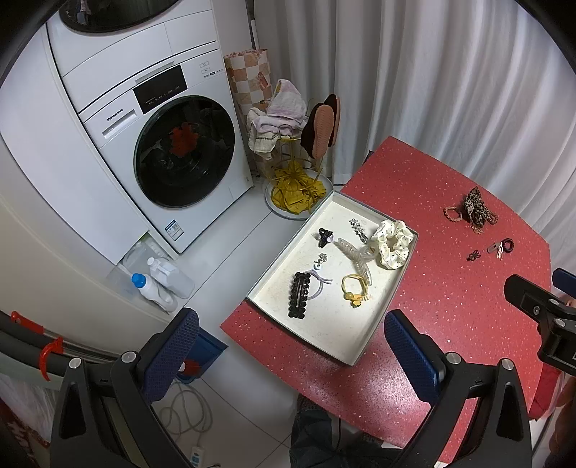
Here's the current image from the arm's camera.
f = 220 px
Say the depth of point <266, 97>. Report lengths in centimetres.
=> 91.9
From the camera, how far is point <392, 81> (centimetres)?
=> 63.3
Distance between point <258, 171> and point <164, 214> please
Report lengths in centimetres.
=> 69.3
